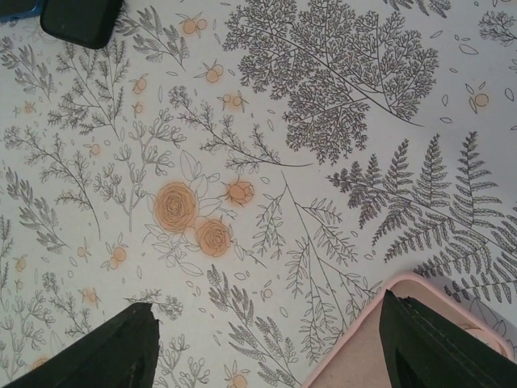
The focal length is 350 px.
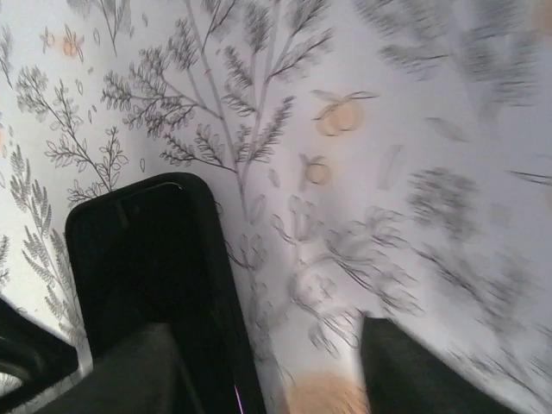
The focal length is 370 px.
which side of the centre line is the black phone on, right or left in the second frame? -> left
